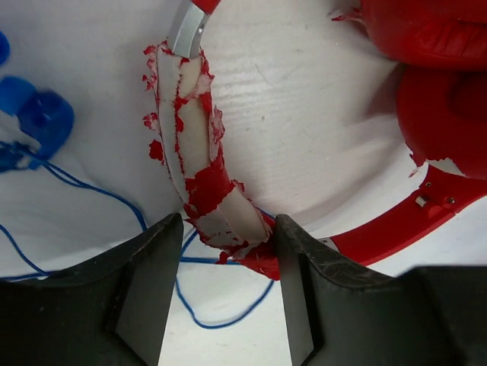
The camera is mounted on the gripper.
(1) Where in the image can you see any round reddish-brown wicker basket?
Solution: I don't see the round reddish-brown wicker basket anywhere in the frame.
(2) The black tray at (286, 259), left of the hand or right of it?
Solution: I'd need a view that shows the black tray, and this one doesn't.
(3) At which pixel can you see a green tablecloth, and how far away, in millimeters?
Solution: I don't see a green tablecloth.
(4) Locate any headphones and estimate the distance from the camera (millimeters).
Solution: (427, 221), 162 mm
